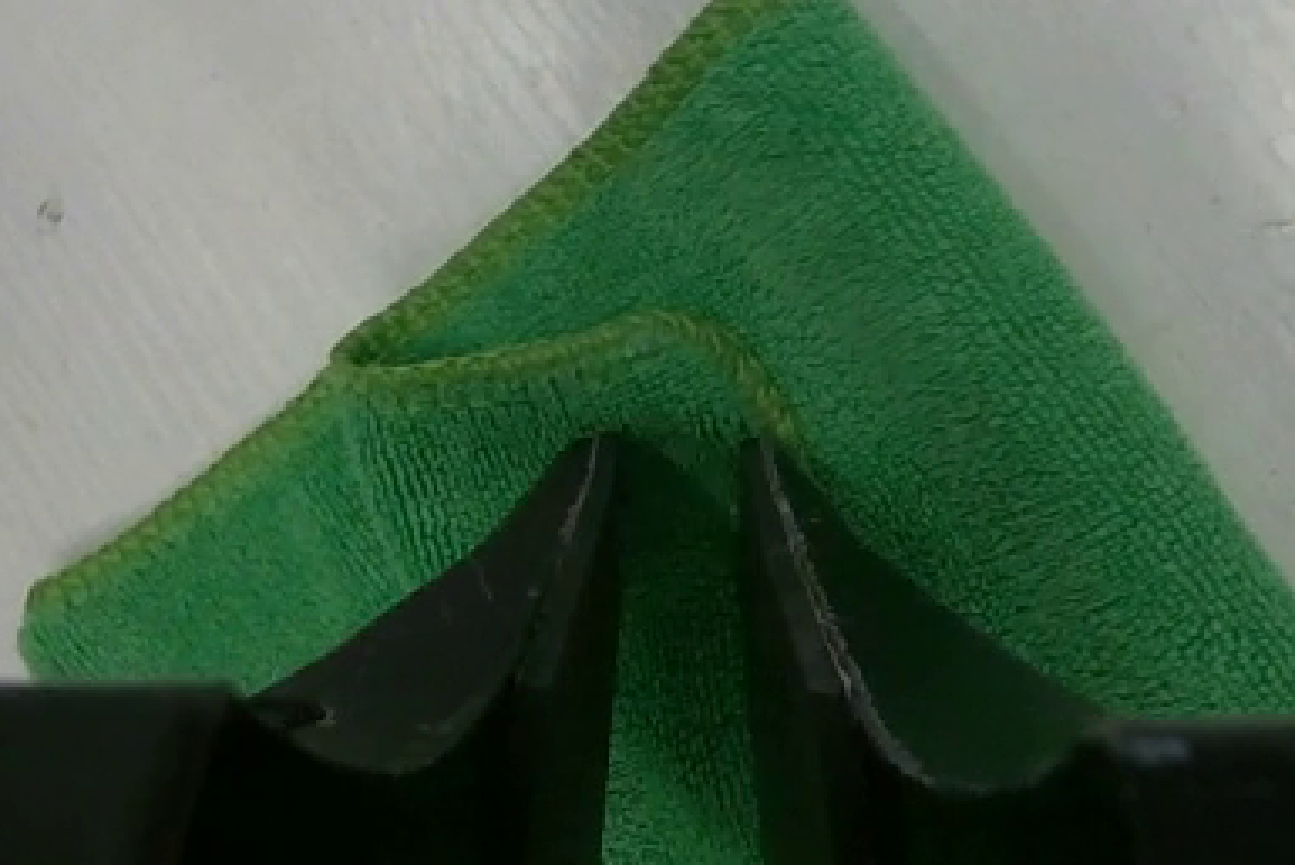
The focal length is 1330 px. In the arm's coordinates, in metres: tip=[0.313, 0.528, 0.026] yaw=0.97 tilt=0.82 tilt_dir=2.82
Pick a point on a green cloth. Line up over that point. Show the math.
Green cloth: at (778, 254)
Spot straight below the gripper: (692, 458)
Offset right in the picture ≈ 0.010 m
Offset up in the picture ≈ 0.024 m
Picture right, in the arm's axes = (cos(yaw), sin(yaw)) = (cos(0.97), sin(0.97)) = (0.565, 0.825)
Picture up, in the arm's axes = (-sin(yaw), cos(yaw)) = (-0.825, 0.565)
Move = offset right × picture right + offset up × picture up = 0.010 × (0.565, 0.825) + 0.024 × (-0.825, 0.565) = (-0.014, 0.022) m
Goal = tip + move = (0.313, 0.528) + (-0.014, 0.022) = (0.299, 0.550) m
Length of the move = √((-0.014)² + 0.022²) = 0.026 m
Lined up before moving (within 0.02 m)? 0.026 ≥ 0.02, so no
